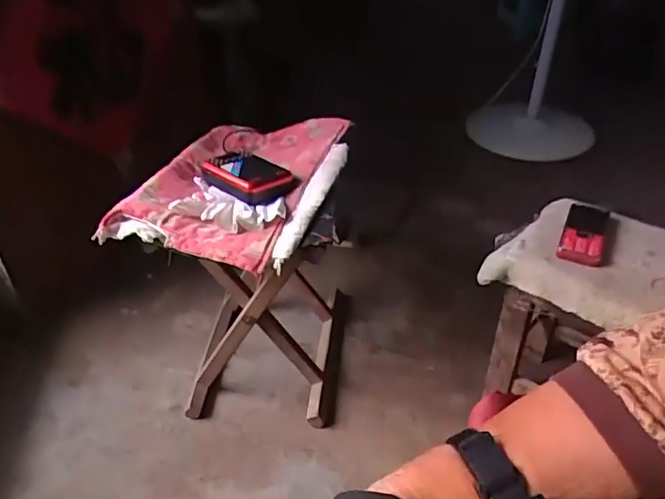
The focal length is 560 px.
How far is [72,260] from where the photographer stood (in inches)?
41.04

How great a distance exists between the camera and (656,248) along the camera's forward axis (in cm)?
72.7

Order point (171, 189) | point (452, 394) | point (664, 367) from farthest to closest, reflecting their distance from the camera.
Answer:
point (452, 394)
point (171, 189)
point (664, 367)

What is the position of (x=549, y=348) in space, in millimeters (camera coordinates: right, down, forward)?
(380, 174, 982)

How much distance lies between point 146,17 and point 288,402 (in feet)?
2.668

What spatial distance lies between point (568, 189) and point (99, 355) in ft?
3.920

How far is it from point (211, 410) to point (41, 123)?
0.616 metres

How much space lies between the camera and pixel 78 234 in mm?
1099

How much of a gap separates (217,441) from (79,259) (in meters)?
0.445

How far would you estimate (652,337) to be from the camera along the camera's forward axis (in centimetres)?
35.0

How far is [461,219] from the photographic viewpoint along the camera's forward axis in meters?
1.369

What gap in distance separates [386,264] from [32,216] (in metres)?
0.703

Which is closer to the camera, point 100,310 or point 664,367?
point 664,367

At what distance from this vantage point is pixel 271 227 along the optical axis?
0.698 metres

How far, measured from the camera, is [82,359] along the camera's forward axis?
3.349ft

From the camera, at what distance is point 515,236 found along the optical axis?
0.759 m

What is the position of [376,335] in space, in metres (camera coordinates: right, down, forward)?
(0.082, 0.160, 1.040)

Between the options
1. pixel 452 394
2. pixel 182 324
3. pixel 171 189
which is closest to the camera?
pixel 171 189

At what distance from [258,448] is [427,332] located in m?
0.366

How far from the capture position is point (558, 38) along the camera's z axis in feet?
5.319

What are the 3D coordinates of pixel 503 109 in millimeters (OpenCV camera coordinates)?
(473, -386, 1561)

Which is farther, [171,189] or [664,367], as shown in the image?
[171,189]

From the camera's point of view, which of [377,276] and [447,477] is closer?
[447,477]
